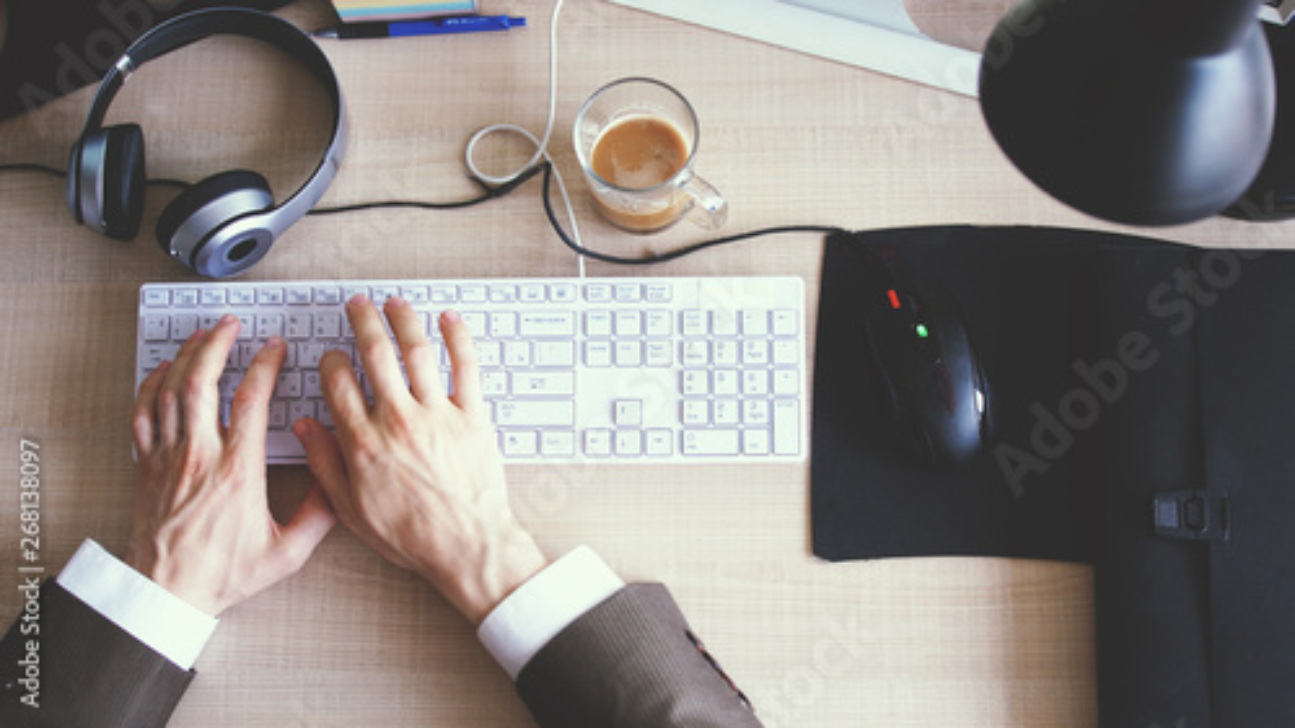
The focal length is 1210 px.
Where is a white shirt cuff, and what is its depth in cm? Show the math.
Position in the image: (138, 604)
Edges: (71, 560), (203, 646)
Size in pixels = sqrt((203 - 71)**2 + (646 - 560)**2) = 158 px
Real size ~ 9.3 cm
Distance from the camera = focal length * real size / size in pixels = 1210 * 9.3 / 158 = 71.2 cm
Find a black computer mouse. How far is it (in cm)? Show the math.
Position in the image: (925, 366)
Edges: (874, 255), (962, 465)
Size in pixels = sqrt((962 - 874)**2 + (465 - 255)**2) = 228 px
Real size ~ 13.4 cm
Distance from the camera = focal length * real size / size in pixels = 1210 * 13.4 / 228 = 71.1 cm
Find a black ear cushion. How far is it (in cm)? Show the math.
Position in the image: (205, 198)
Edges: (159, 226), (257, 174)
Size in pixels = sqrt((257 - 159)**2 + (226 - 174)**2) = 111 px
Real size ~ 6.6 cm
Distance from the camera = focal length * real size / size in pixels = 1210 * 6.6 / 111 = 71.9 cm
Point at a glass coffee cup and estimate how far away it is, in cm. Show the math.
Position in the image: (643, 159)
Edges: (604, 86), (708, 229)
Size in pixels = sqrt((708 - 604)**2 + (229 - 86)**2) = 177 px
Real size ~ 11.1 cm
Distance from the camera = focal length * real size / size in pixels = 1210 * 11.1 / 177 = 75.9 cm
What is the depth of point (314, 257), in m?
0.79
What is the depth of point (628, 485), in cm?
74.8
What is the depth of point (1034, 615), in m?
0.73
